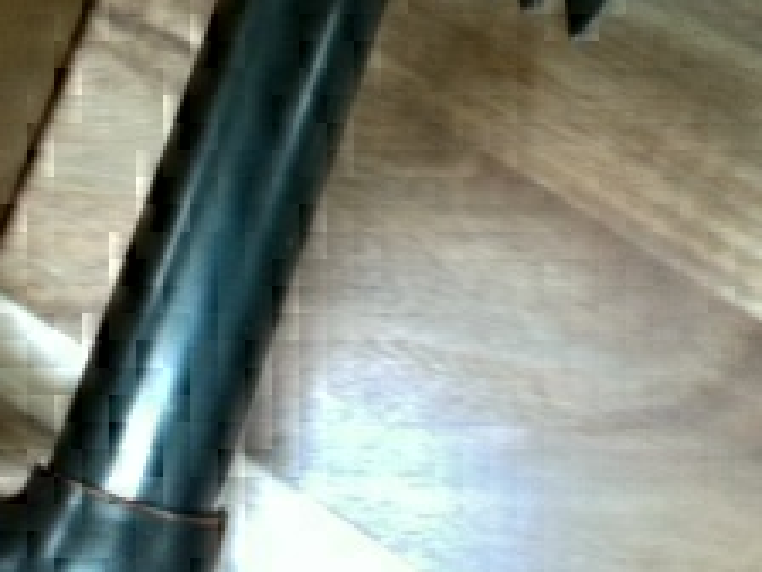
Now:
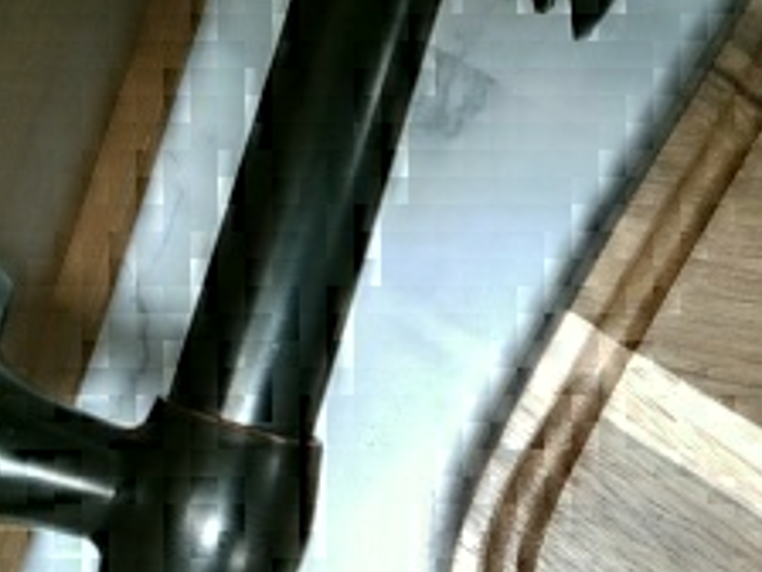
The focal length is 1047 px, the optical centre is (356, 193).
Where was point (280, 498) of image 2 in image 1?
moved
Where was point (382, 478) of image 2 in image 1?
out of view
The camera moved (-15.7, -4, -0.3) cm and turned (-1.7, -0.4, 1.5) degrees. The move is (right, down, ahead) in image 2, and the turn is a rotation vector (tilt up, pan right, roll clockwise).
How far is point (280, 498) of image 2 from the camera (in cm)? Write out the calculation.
In image 1: it moved, so can't triangulate
Estimated depth ≈ 12.0 cm
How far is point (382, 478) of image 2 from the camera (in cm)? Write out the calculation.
In image 1: out of view, so can't triangulate
Estimated depth ≈ 21.1 cm
